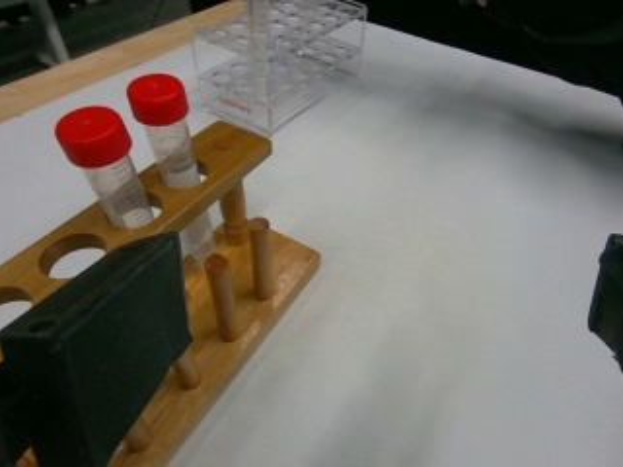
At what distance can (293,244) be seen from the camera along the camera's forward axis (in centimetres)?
26.9

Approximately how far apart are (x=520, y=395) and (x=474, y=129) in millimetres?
264

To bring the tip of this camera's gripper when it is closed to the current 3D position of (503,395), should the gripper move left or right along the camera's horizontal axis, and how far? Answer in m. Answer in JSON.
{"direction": "right", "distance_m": 0.082}

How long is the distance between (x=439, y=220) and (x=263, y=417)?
7.20 inches

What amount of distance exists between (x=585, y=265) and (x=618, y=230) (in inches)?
2.22

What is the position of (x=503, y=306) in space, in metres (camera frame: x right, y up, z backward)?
(0.121, -0.046, -0.256)

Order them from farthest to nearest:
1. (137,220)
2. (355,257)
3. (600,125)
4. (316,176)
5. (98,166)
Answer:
(600,125), (316,176), (355,257), (137,220), (98,166)

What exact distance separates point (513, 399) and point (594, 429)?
0.04 meters

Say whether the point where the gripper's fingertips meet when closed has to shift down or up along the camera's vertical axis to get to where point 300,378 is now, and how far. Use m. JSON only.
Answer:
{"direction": "down", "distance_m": 0.069}

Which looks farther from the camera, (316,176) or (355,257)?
(316,176)

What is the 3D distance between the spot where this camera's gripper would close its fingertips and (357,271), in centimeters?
16.3

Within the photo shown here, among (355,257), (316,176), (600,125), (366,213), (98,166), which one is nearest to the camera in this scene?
(98,166)

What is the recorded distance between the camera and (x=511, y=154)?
1.209 ft

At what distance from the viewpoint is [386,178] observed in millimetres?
341

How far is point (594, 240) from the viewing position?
29.6 centimetres

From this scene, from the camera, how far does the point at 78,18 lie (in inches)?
80.47

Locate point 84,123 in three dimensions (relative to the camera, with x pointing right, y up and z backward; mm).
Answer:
(-74, 36, -146)

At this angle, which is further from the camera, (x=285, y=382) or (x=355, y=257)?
(x=355, y=257)

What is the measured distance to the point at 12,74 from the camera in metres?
1.63

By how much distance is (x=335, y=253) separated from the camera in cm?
28.4

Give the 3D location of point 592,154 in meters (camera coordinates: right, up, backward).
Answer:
(0.263, 0.074, -0.372)

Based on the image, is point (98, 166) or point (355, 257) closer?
point (98, 166)

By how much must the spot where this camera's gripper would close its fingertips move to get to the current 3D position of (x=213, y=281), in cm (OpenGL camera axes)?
(-6.1, -1.3, -7.3)

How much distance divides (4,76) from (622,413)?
2015 millimetres

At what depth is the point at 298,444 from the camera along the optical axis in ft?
0.66

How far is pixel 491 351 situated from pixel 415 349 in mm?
44

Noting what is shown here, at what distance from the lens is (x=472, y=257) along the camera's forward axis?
28.3 cm
